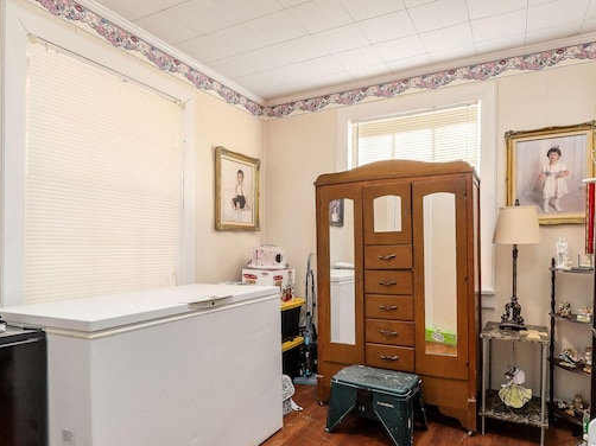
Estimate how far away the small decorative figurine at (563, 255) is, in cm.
261.3
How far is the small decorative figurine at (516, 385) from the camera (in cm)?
252.2
